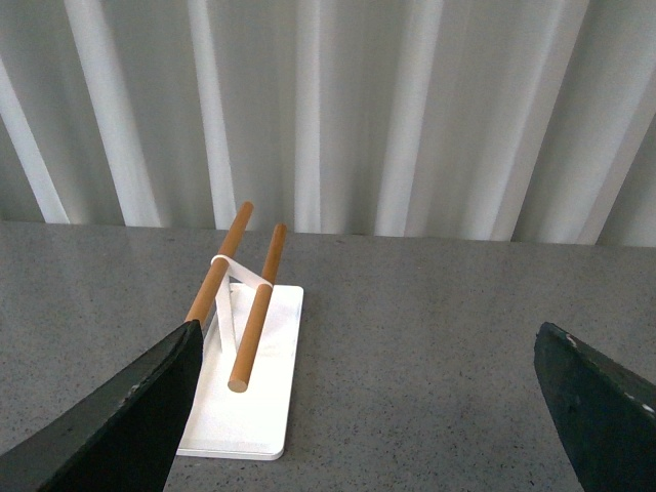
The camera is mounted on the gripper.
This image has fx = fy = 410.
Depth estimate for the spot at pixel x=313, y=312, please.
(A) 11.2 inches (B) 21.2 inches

B

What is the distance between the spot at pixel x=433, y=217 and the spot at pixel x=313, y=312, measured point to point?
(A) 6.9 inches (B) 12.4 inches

B

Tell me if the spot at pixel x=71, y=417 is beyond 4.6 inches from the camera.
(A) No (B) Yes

A

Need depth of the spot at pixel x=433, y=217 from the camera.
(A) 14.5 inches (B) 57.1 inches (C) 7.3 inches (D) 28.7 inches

D

